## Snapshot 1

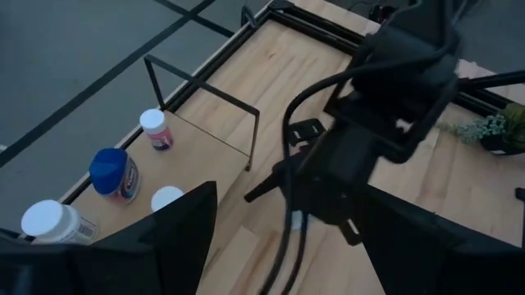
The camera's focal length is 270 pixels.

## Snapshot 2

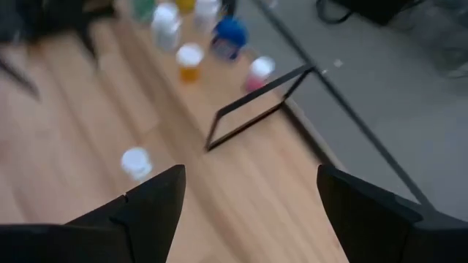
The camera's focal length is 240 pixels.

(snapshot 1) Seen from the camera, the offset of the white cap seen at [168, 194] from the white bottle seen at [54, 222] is 12 cm right, 3 cm up and 6 cm forward.
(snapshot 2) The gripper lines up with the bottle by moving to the left.
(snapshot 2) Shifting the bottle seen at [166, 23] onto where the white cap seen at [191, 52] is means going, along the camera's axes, 5 cm right, 6 cm down and 0 cm back.
